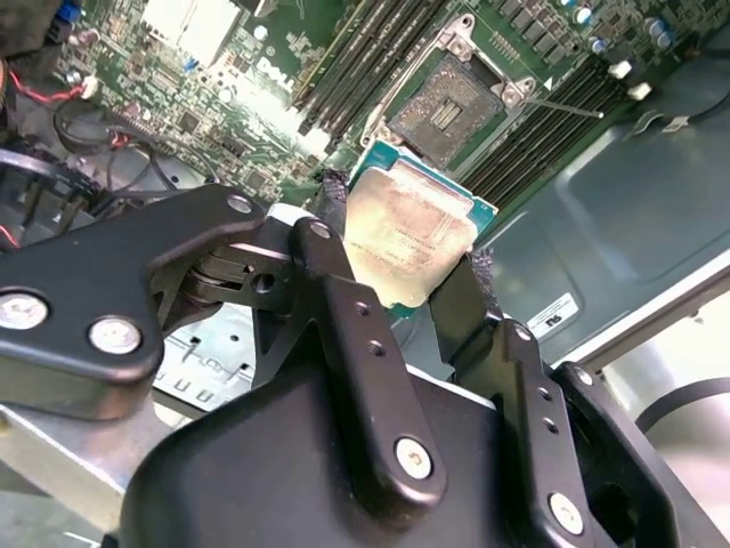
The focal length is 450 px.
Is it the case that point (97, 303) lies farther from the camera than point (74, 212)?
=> no
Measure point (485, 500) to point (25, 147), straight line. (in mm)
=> 316
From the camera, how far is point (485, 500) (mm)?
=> 70
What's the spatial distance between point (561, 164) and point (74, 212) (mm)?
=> 316
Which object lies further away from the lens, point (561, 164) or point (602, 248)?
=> point (561, 164)
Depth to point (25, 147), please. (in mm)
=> 268
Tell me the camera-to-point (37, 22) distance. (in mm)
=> 239
